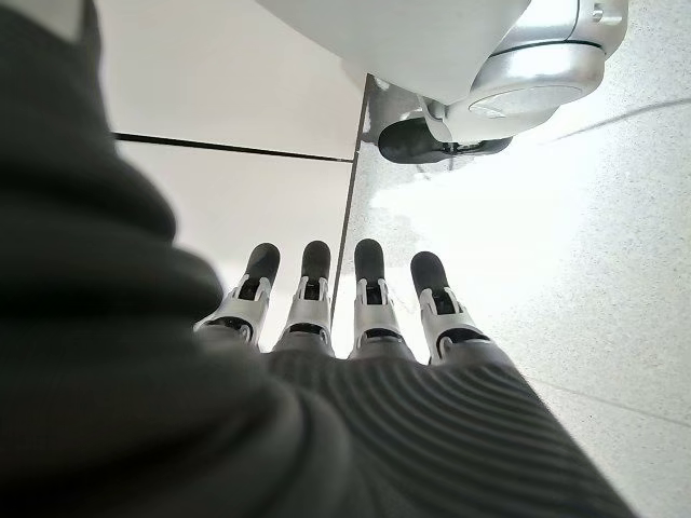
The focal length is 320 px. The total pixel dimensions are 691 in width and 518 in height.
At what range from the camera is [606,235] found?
16.53 inches

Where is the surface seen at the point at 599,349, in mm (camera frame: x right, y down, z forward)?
(400, 124, 447)

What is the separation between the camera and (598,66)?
169mm

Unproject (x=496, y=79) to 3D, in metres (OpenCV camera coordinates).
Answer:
(0.102, -0.104, 0.182)

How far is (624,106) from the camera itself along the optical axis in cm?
38.2

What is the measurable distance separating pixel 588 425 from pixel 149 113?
0.661 meters

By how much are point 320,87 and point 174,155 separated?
195 millimetres

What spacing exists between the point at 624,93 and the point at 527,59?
34.8 cm

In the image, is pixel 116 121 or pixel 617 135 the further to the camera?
pixel 617 135

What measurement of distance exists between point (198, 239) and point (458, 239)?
42.1 centimetres

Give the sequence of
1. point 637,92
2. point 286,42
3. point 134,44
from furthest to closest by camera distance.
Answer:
point 637,92
point 286,42
point 134,44

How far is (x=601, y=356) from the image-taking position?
44.7 centimetres

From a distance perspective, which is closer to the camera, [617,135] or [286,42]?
[286,42]

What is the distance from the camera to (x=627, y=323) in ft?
1.397

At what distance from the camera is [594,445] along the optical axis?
1.537 ft

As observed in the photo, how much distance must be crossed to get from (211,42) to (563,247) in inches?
19.49

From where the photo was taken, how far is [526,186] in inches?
17.76

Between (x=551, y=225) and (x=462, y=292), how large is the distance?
156mm

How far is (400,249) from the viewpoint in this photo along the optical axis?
546 millimetres

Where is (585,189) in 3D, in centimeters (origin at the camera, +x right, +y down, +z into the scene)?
(35.6, -9.6, 42.0)

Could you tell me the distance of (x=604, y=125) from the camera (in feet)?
1.303

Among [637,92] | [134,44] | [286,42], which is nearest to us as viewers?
[134,44]

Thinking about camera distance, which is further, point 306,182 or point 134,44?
point 306,182
